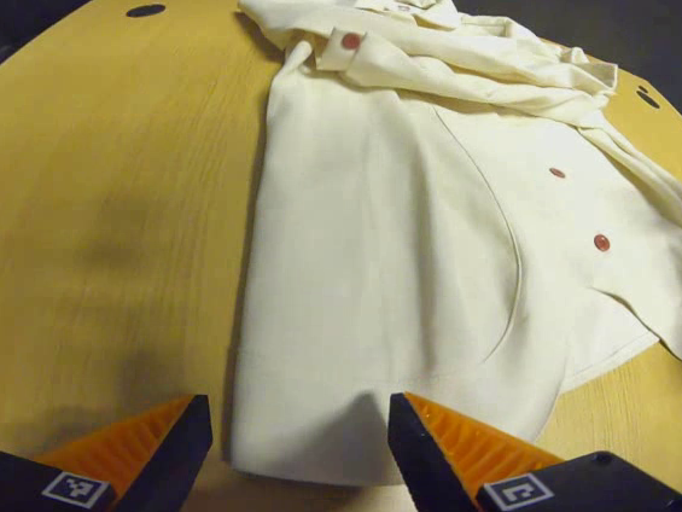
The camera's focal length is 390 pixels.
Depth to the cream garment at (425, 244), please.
20.8 centimetres
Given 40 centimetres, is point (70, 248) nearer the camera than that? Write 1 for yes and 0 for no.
1
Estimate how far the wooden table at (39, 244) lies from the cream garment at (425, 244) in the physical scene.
22.4 centimetres
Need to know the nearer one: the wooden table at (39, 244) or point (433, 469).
Point (433, 469)
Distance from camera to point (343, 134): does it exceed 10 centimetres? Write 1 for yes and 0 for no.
1
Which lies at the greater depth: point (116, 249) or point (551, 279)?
Point (551, 279)
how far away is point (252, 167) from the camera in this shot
23.1 centimetres
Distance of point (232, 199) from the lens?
21.5 centimetres
